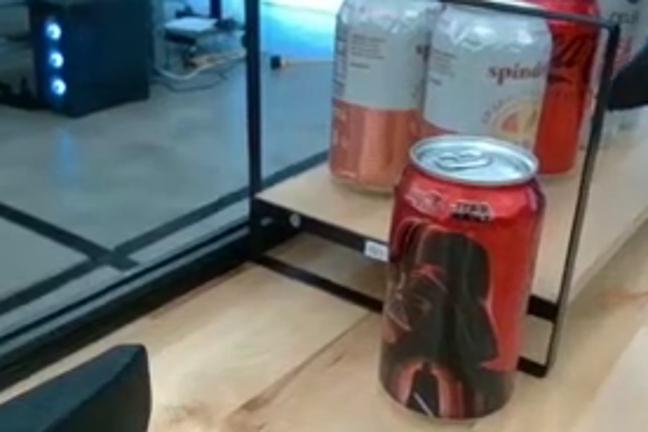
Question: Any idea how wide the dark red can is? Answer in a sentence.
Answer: To fit around the dark red can, the fingers should spread 0.058m.

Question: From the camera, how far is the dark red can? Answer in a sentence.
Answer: The dark red can lies at roughly 0.306m from the camera.

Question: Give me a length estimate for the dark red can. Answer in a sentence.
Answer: The longest visible dimension of the dark red can is 0.126m.

